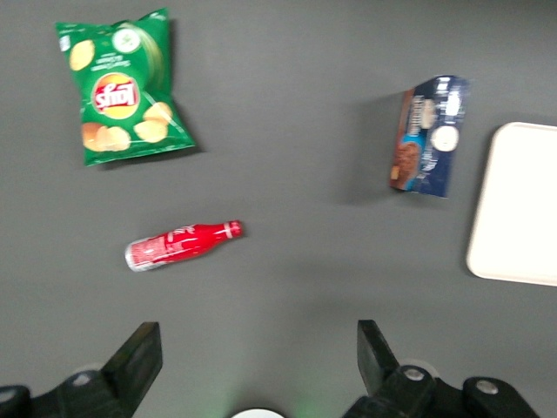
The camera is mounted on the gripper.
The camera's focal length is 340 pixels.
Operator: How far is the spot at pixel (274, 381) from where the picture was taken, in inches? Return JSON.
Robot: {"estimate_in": 23.9}
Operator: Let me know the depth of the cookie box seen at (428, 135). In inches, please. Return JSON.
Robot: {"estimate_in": 16.6}
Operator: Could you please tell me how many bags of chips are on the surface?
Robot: There is one bag of chips.
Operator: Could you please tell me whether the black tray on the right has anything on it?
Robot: The tray is actually white, and it's empty.
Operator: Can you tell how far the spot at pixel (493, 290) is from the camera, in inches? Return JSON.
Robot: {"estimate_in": 22.5}
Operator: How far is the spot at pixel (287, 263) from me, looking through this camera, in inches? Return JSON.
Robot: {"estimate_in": 22.0}
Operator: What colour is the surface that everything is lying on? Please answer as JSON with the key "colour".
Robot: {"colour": "grey"}
